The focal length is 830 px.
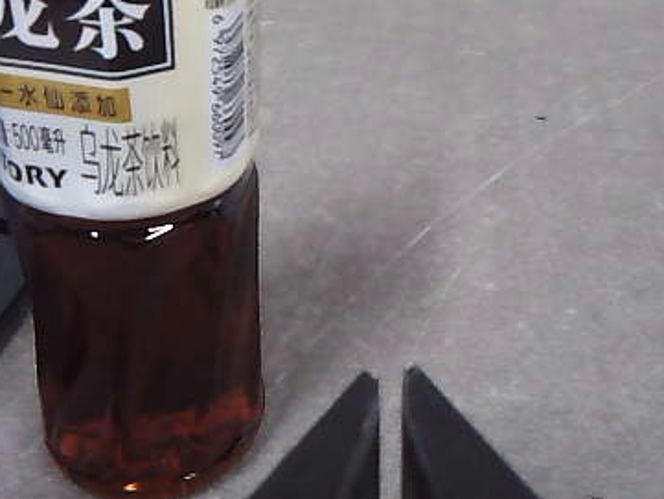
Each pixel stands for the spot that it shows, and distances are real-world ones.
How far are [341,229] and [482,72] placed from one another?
0.593 feet

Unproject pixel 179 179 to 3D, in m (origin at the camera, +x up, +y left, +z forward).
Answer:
(0.015, 0.033, 0.184)

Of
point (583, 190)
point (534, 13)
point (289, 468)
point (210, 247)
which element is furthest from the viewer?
point (534, 13)

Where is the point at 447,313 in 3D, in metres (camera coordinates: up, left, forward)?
(-0.024, -0.044, 0.311)

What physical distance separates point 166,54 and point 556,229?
0.768 ft

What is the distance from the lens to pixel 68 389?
0.736 feet

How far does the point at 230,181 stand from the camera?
195mm

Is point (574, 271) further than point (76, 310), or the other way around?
point (574, 271)

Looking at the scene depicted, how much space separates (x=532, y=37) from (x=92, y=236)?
0.41 metres

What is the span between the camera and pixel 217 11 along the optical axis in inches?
6.63

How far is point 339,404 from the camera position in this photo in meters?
0.11

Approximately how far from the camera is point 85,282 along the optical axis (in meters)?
0.20

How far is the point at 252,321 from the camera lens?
235 millimetres

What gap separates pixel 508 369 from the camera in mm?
289

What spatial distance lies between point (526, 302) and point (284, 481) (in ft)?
0.79

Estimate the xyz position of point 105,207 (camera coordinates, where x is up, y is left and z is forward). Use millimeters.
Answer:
(9, 49, 182)

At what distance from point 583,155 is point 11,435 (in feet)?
0.93

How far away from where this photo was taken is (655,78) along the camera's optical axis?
48.3 centimetres

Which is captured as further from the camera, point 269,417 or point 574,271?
point 574,271

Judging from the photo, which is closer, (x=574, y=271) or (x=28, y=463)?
(x=28, y=463)

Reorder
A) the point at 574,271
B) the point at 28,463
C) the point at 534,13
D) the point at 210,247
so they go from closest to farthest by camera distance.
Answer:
the point at 210,247 → the point at 28,463 → the point at 574,271 → the point at 534,13

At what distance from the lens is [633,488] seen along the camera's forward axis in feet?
0.82
